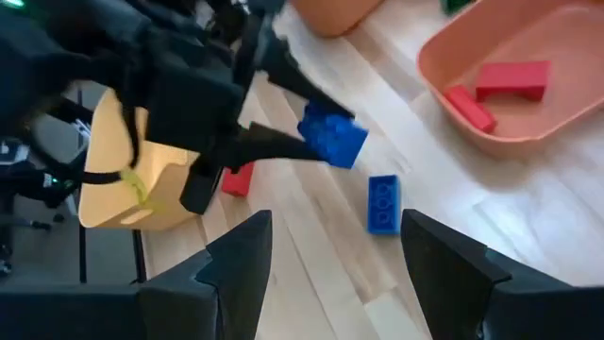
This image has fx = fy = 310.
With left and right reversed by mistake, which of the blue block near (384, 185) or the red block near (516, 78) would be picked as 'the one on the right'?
the blue block
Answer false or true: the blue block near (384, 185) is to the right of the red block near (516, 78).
false
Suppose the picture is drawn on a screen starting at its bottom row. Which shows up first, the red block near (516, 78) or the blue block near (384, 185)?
the blue block
